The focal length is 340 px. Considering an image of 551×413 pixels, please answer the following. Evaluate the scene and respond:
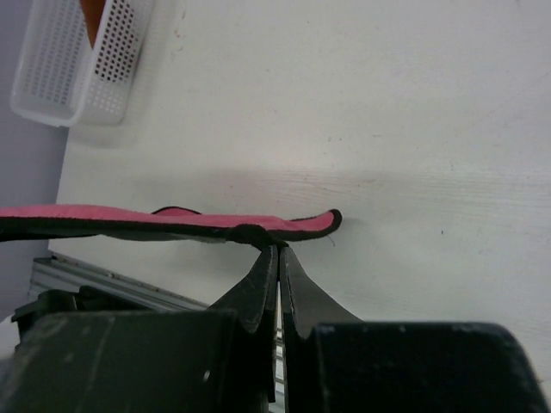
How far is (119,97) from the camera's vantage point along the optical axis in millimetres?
646

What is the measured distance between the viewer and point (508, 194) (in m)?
0.357

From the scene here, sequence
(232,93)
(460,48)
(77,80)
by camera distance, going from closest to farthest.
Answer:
(460,48) < (232,93) < (77,80)

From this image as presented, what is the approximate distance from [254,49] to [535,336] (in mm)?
526

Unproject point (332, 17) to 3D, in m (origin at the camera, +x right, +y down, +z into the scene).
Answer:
(0.071, -0.276, 0.476)

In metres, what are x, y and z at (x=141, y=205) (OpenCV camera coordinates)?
(-0.261, -0.012, 0.625)

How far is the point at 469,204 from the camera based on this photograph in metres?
0.374

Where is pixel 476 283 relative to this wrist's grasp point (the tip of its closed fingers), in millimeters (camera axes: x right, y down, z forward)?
(211, 60, 213)

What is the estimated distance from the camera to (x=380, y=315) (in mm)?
408

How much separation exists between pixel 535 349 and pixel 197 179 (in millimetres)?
497

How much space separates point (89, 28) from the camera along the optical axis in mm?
621

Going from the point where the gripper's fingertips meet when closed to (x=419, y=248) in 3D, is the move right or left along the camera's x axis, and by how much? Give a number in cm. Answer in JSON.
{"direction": "right", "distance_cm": 16.2}

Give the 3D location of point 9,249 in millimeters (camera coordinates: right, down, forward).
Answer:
(-589, 80, 723)

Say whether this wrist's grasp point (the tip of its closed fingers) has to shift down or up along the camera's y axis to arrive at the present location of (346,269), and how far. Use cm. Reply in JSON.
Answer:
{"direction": "down", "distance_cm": 5.6}

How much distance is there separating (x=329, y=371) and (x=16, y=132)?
0.900 metres

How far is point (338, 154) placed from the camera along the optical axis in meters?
0.452

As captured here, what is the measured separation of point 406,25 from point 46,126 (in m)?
0.763

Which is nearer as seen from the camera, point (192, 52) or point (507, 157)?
point (507, 157)

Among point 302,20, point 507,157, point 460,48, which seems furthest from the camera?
point 302,20

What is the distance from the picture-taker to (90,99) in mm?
582

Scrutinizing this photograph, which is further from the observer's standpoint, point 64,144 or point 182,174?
point 64,144

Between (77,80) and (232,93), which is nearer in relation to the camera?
(232,93)

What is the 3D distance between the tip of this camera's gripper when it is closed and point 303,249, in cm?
31.7

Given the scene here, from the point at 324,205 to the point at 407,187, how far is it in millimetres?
109

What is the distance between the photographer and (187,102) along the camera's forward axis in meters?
0.595

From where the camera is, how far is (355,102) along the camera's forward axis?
0.448 m

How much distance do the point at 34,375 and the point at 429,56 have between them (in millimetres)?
475
